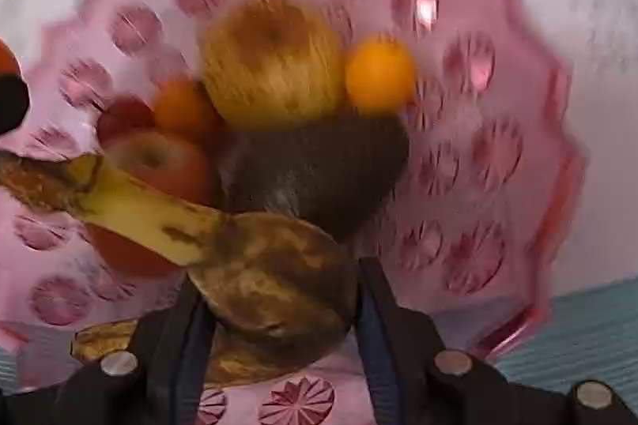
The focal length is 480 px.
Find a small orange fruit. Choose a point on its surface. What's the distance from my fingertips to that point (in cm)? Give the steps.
Where the fingertips would meet: at (287, 277), depth ~ 12.9 cm
Small orange fruit: at (380, 73), depth ~ 20.3 cm
Ahead = object depth - fingertip depth = 20.3 - 12.9 = 7.4 cm
Right of the fingertips ~ 4.1 cm
Down from the fingertips ~ -6.7 cm
Straight-line distance = sqrt(ahead**2 + right**2 + down**2) = sqrt(7.4**2 + 4.1**2 + (-6.7)**2) = 10.8 cm
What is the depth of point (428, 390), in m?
0.075
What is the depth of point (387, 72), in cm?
20.3
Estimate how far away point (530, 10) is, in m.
0.249
